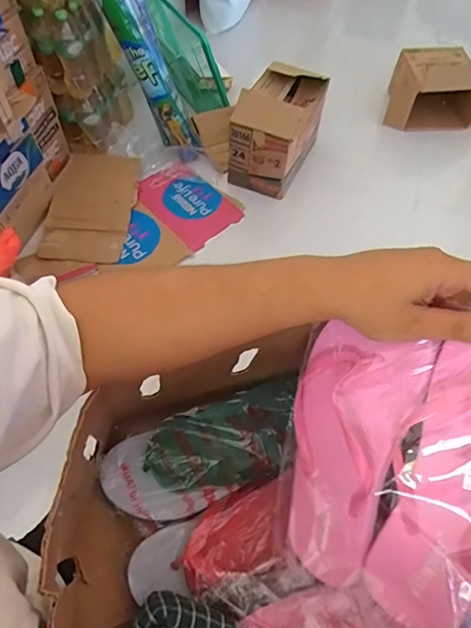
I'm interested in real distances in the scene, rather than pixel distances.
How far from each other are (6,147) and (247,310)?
3.776 ft

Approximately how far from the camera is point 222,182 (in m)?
1.560

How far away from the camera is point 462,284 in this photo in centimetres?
30.2

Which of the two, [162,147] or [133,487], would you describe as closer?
[133,487]

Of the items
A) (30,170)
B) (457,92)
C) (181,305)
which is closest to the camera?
(181,305)

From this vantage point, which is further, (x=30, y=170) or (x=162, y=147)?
(x=162, y=147)

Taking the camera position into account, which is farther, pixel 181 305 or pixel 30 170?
pixel 30 170

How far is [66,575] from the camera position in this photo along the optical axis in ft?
1.294

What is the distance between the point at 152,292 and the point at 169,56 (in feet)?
5.357

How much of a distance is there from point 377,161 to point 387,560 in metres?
1.847

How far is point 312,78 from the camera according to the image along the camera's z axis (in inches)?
60.01

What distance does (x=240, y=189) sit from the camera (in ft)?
5.389

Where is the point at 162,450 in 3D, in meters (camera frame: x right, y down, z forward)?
(-0.076, 0.140, 0.464)

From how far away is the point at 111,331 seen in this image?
29.8 cm

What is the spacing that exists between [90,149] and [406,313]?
1.549m

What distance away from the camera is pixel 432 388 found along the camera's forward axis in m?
0.315

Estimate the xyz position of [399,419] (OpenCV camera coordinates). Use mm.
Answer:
(118, 76, 323)

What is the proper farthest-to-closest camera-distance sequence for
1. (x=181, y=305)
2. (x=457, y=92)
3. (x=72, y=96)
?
(x=457, y=92) > (x=72, y=96) > (x=181, y=305)

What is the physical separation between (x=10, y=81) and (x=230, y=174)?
0.707 metres

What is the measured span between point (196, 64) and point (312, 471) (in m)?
1.663

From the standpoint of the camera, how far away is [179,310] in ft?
1.004

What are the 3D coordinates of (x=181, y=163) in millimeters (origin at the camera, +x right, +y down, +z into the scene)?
(-189, -526, 1573)

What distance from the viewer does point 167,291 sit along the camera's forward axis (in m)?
0.309
